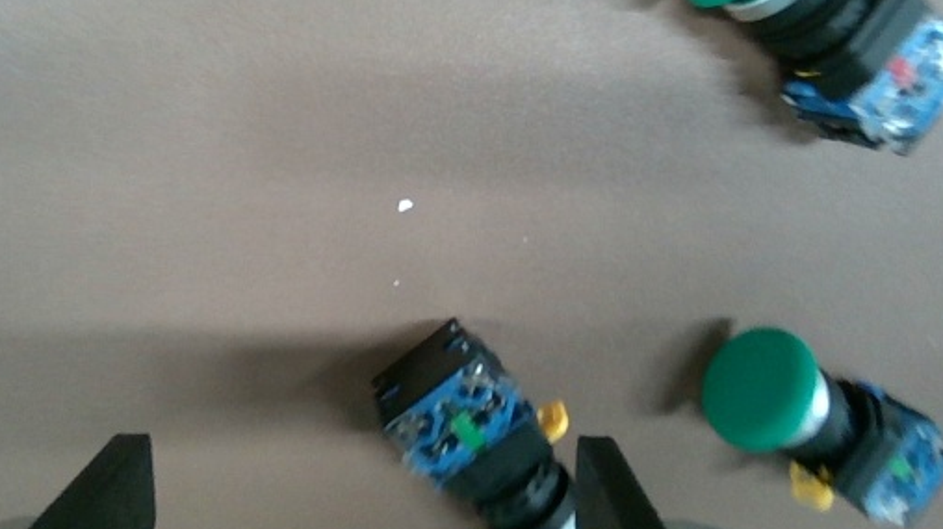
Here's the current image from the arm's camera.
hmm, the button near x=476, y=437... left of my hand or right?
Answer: right
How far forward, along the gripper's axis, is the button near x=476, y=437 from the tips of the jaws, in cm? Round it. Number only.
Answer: 3
